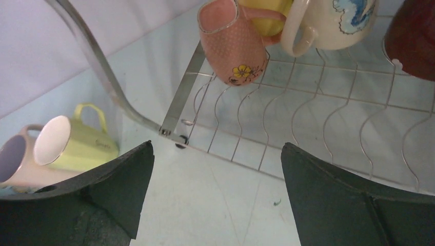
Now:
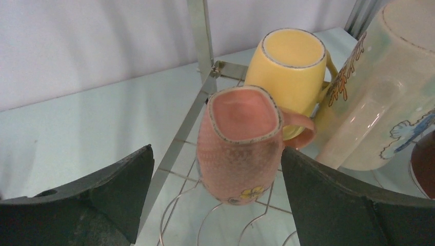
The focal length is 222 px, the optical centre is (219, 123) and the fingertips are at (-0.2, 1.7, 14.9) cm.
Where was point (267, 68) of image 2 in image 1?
out of view
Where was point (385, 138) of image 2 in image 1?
[333, 13]
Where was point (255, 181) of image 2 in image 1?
[236, 60]
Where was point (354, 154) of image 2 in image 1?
[320, 34]
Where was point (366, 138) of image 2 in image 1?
[319, 17]
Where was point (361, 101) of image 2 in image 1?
out of view
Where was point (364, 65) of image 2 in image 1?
out of view
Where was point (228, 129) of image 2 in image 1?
[207, 26]
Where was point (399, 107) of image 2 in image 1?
out of view
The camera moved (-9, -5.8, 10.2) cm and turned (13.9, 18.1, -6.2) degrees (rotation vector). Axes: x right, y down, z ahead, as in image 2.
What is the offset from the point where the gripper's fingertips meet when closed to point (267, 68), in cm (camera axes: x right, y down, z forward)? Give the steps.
In image 1: out of view, so can't triangulate
Depth by eye ≈ 20.2 cm
Right of the camera = (x - centre x) × depth / focal length = (267 - 219) × 20.2 / 222 = 4.4 cm
Down from the camera = (y - centre y) × depth / focal length = (68 - 123) × 20.2 / 222 = -5.0 cm
From the fingertips = (right, down, depth) - fingertips = (4.4, -5.0, 20.2) - (-0.2, 1.7, 14.9) = (4.6, -6.7, 5.3) cm
Would closing now pinch that exact spot? no
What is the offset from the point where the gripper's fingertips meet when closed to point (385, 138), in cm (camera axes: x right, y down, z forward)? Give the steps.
In image 1: (333, 13)
Lens distortion: small
Without the rotation = (333, 13) rotated by (-13.9, -18.1, 6.2) degrees = (256, 89)
Parallax in x = 256 - 385 = -129 px
Pixels from centre = 256 - 219 = 37 px
Depth = (focal length × move right - pixels from centre × move ahead) / parallax = (222 × (-9) - 37 × 10.2) / (-129) = (-1998 - 377.4) / (-129) = -2375.4 / (-129) = 18.4 cm
Right of the camera ≈ 14.0 cm
Down from the camera ≈ 1.3 cm
From the fingertips = (right, down, depth) - fingertips = (14.0, 1.3, 18.4) - (-0.2, 1.7, 14.9) = (14.2, -0.4, 3.5) cm
Would closing now pinch that exact spot? no
